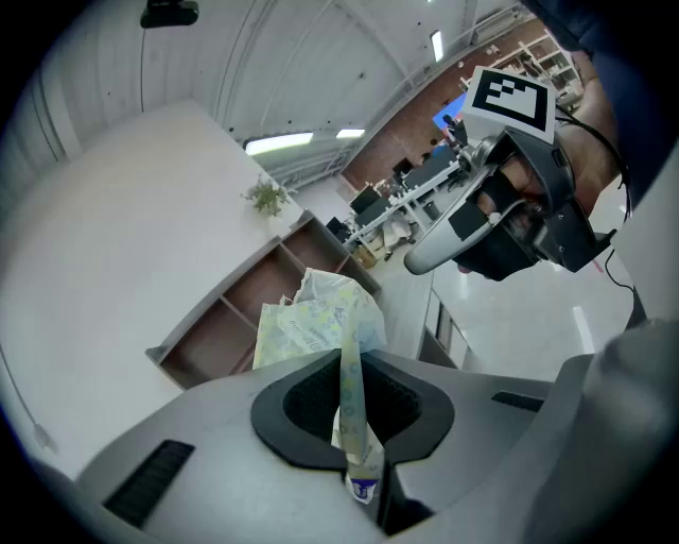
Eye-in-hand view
> What's the range from the camera to the point at (387, 270)?
~2.67 metres
> Which is the more distant of the point at (422, 170) and the point at (334, 198)?
the point at (334, 198)
> How much extra distance from the camera does the point at (283, 213) have compared with the point at (305, 361)?
~0.75 metres
> I'd like to know which is nearer the camera: the point at (363, 180) or the point at (324, 140).
the point at (324, 140)
> Could you tell me how far apart the point at (324, 140) and the point at (363, 180) really are?
~1.96 metres
